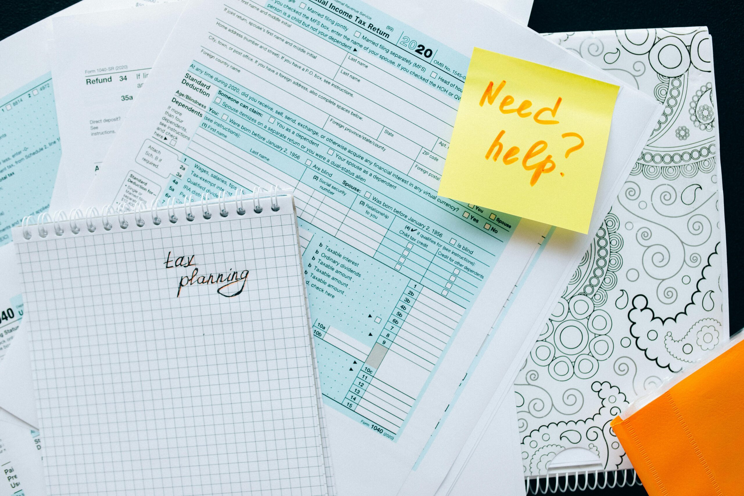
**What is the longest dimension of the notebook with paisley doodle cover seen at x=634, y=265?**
That's around 10in.

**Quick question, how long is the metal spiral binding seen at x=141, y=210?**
I'd put the metal spiral binding seen at x=141, y=210 at 5in.

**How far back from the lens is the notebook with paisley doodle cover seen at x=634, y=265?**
About 13in from the camera.

